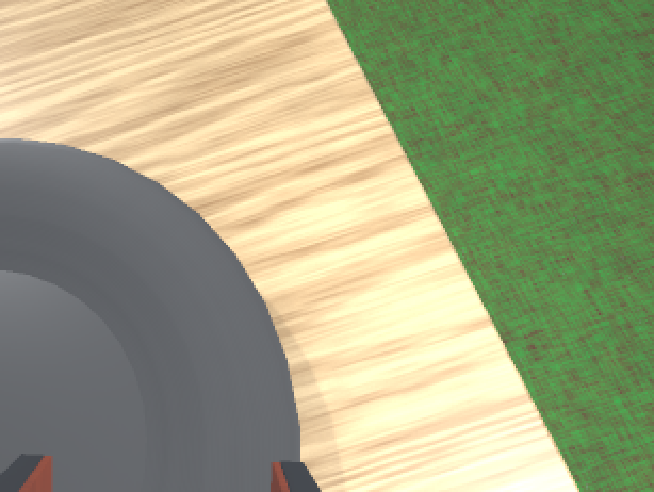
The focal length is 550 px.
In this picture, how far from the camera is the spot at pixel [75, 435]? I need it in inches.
Approx. 7 in.
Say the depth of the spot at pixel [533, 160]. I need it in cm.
Approx. 132 cm.
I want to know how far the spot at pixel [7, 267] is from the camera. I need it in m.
Approx. 0.21 m.
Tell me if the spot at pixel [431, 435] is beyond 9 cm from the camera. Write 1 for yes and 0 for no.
1
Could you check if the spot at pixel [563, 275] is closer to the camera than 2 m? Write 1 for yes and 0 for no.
1
